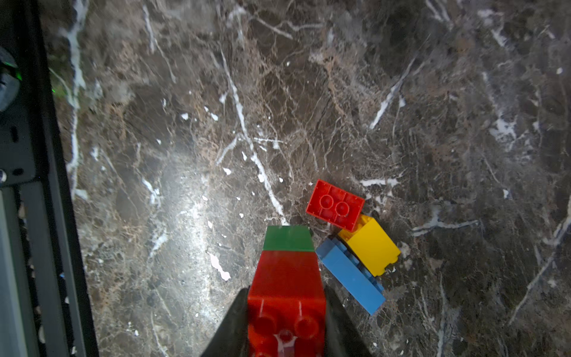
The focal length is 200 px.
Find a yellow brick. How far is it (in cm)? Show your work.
Pixel: (371, 244)
Edge pixels: (356, 227), (388, 264)
Size in pixels = sqrt((388 - 356)^2 + (264 - 227)^2) = 49 px
Physical size ≈ 4.2 cm
Distance from the camera = focal length * physical size / size in pixels = 200 * 4.2 / 49 = 17.1 cm
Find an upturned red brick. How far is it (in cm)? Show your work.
Pixel: (335, 206)
Edge pixels: (312, 195), (359, 216)
Size in pixels = sqrt((359 - 312)^2 + (216 - 195)^2) = 51 px
Physical size ≈ 4.8 cm
Distance from the camera = focal length * physical size / size in pixels = 200 * 4.8 / 51 = 18.8 cm
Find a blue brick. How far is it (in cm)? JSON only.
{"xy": [348, 271], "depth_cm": 17.8}
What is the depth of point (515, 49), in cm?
21.4
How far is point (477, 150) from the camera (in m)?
0.212
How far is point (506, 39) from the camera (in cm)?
21.4
